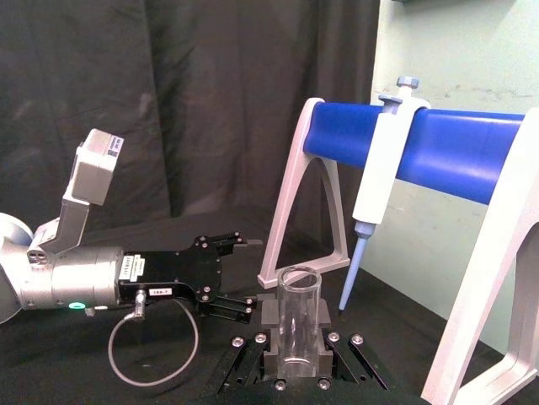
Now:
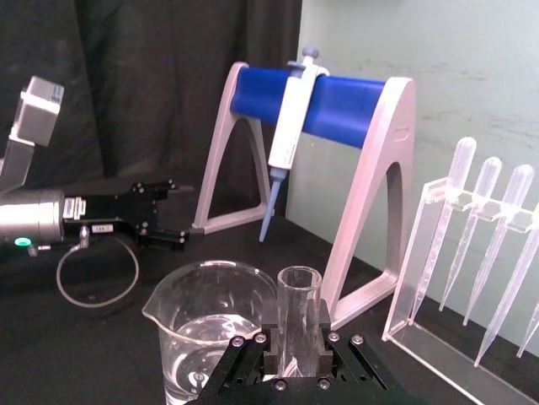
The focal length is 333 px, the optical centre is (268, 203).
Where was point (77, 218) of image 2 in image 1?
[133, 279]
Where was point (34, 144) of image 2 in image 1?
[89, 204]
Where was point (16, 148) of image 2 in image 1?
[71, 209]
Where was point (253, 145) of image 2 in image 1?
[327, 187]
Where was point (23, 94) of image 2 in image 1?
[79, 149]
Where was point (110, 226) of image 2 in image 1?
[169, 289]
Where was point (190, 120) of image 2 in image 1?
[257, 157]
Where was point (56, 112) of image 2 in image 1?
[110, 168]
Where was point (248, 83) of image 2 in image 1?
[325, 120]
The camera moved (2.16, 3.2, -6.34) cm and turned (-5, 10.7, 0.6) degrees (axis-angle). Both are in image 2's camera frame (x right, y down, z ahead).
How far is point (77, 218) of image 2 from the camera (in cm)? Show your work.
Same point in image 1: (133, 279)
Lens distortion: small
Without the rotation = (133, 279) rotated by (5, -10.7, -0.6) degrees = (58, 257)
Shift in y = 257 − 218 = 39 px
Pixels from centre = 257 − 203 = 54 px
Depth = (focal length × move down − pixels from centre × move ahead) / shift = (333 × 3.2 − 54 × (-6.34)) / 39 = (1065.6 − (-342.36)) / 39 = 1407.96 / 39 = 36.1 cm
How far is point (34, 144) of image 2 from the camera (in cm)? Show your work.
Same point in image 1: (89, 204)
Lens distortion: small
Without the rotation = (89, 204) rotated by (5, -10.7, -0.6) degrees = (-2, 175)
Shift in x = -2 − 34 = -36 px
Pixels from centre = -2 − 268 = -270 px
Depth = (focal length × move right − pixels from centre × move ahead) / shift = (333 × 2.16 − (-270) × (-6.34)) / (-36) = (719.28 − 1711.8) / (-36) = -992.52 / (-36) = 27.6 cm
